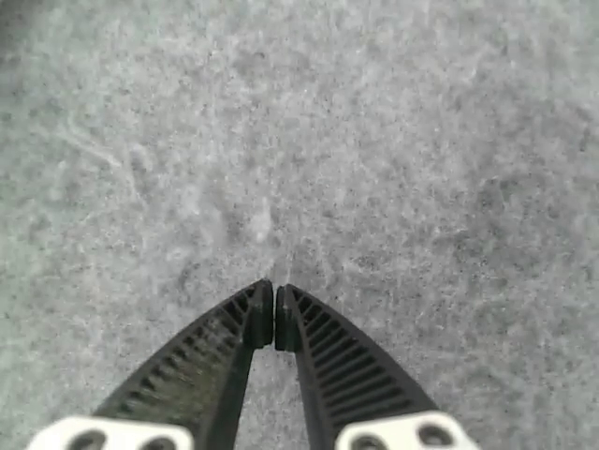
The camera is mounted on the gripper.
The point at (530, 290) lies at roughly 0.15 meters from the camera.
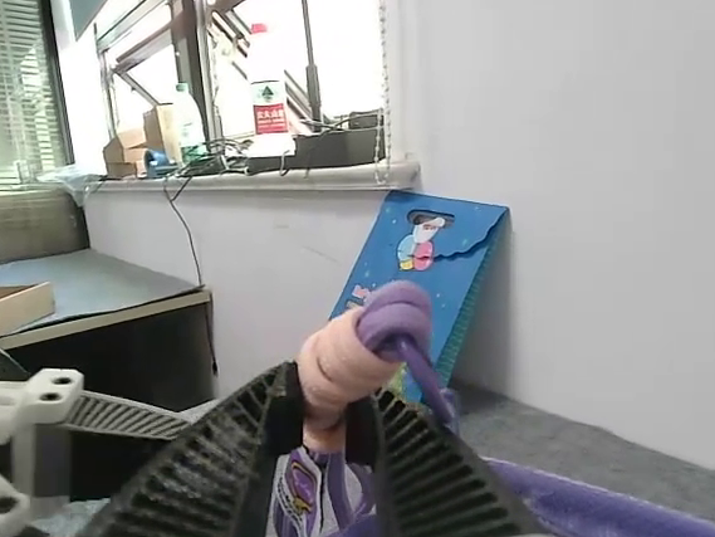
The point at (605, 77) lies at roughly 0.51 meters from the camera.
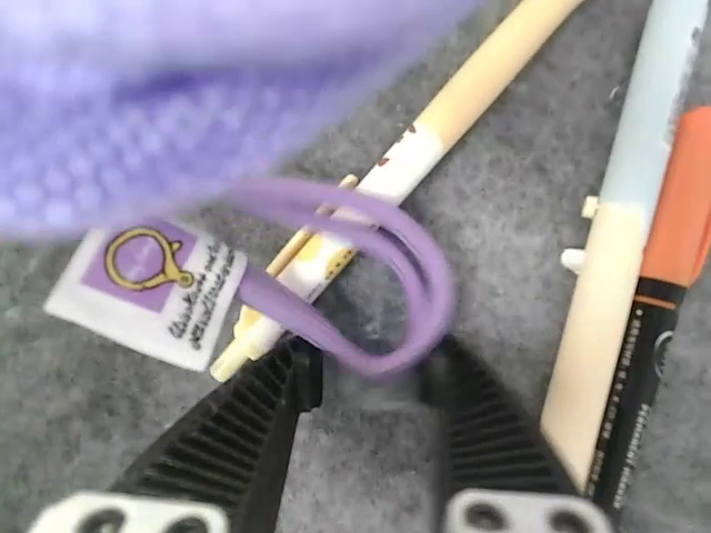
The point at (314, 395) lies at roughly 0.12 meters from the camera.
